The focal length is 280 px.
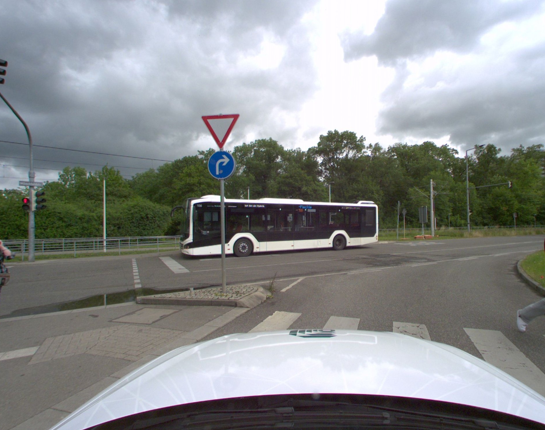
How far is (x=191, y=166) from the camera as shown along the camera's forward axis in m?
58.7

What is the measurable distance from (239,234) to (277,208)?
8.28 feet

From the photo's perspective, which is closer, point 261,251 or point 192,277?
point 192,277

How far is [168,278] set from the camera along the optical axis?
866 centimetres

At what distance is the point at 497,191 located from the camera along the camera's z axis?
59727 mm

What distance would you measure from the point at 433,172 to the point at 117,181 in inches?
2388

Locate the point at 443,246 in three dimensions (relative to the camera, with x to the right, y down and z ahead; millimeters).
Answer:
(11659, 2114, 17623)

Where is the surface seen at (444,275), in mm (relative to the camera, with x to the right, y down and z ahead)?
(5134, 1776, 7701)

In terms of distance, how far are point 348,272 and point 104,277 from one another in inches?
299

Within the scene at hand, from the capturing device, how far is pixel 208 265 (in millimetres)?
11376

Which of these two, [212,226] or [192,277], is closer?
[192,277]

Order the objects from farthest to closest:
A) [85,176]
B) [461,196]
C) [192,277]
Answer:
[461,196] > [85,176] > [192,277]

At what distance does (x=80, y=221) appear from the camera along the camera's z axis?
30.0 meters

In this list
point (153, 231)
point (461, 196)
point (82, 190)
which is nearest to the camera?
point (153, 231)

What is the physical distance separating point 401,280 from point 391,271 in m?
1.62

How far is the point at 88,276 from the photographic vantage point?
31.9 ft

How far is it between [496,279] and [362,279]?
3672mm

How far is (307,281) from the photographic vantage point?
24.2ft

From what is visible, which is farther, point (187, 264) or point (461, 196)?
point (461, 196)

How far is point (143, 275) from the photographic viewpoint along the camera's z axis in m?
9.46

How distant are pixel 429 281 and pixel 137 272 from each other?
9.25 metres

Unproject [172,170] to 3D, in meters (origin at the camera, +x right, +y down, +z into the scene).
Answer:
(-22.18, -10.00, 68.17)

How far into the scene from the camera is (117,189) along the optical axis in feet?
168
